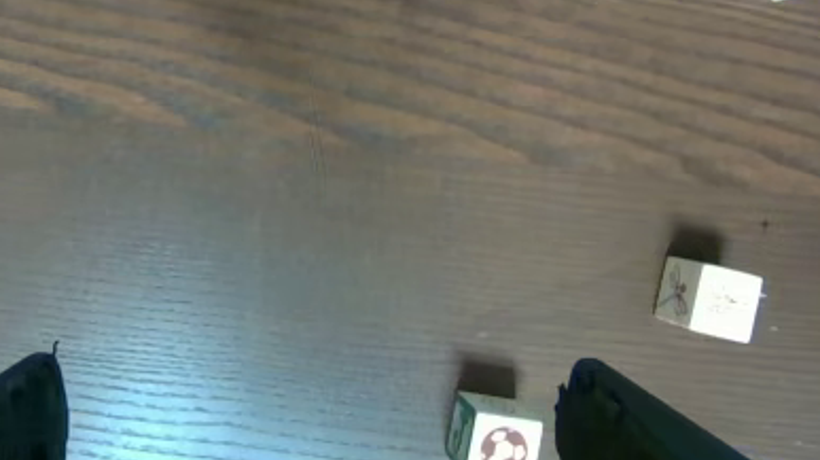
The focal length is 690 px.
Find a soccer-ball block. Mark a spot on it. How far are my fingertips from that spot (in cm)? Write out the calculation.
Where the fingertips would meet: at (307, 393), depth ≈ 9.5 cm
Soccer-ball block: at (494, 425), depth ≈ 28.9 cm
Ahead = object depth − fingertip depth = 28.9 − 9.5 = 19.4 cm
Right of the fingertips ≈ 7.7 cm
Down from the fingertips ≈ 8.2 cm
Straight-line distance = √(ahead² + right² + down²) = √(19.4² + 7.7² + 8.2²) = 22.4 cm
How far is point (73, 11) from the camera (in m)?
0.307
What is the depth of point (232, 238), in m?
0.311
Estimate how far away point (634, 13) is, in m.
0.337
